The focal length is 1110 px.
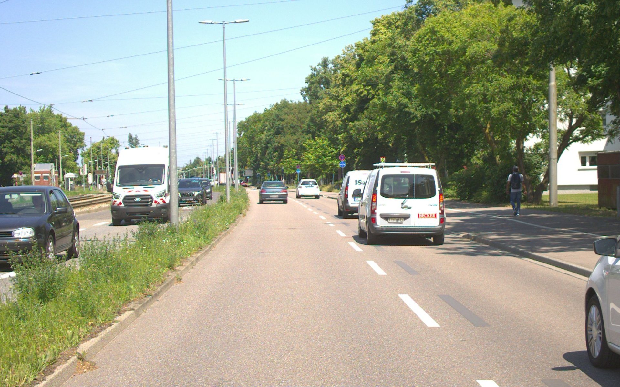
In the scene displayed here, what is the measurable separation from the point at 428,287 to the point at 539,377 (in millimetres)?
6997

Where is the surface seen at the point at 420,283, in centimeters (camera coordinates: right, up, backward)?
(163, -135, -1608)

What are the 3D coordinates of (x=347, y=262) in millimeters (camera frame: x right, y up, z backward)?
(708, -1306, -19782)

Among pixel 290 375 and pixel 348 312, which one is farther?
pixel 348 312

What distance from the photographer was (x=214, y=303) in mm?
13431

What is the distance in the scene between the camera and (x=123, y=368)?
898cm

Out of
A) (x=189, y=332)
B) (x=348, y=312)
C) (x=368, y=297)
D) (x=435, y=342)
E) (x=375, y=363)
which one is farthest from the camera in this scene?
(x=368, y=297)

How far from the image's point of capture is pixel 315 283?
1600 centimetres

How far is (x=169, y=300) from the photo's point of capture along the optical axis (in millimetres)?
13769

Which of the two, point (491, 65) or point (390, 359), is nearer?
point (390, 359)

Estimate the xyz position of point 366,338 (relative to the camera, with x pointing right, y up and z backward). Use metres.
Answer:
(0.55, -1.40, -10.50)

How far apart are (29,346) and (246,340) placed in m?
2.43

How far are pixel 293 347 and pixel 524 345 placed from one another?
6.93 ft

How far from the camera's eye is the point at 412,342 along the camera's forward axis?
10.4 meters

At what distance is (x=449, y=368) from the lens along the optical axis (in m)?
8.84

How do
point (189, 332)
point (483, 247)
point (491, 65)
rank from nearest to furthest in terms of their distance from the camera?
point (189, 332), point (483, 247), point (491, 65)

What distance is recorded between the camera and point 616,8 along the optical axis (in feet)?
79.0

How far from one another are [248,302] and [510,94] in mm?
33645

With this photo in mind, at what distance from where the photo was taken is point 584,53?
94.7 feet

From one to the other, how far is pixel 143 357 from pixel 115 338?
0.66 m

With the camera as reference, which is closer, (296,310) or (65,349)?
(65,349)

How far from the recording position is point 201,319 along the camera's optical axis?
39.4ft

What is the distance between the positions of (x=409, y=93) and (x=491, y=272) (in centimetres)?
4524
